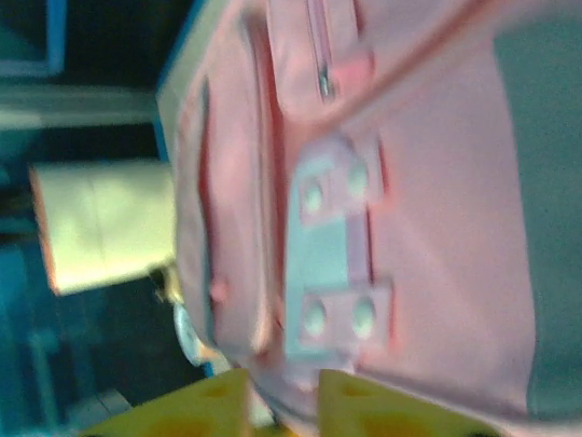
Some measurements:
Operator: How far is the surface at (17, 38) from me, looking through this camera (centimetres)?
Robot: 53
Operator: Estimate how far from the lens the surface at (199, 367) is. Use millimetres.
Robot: 721
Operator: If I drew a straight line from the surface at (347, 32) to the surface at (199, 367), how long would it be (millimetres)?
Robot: 650
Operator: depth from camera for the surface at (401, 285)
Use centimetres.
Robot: 17
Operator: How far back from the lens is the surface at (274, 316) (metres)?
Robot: 0.25
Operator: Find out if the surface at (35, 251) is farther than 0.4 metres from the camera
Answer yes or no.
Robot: yes
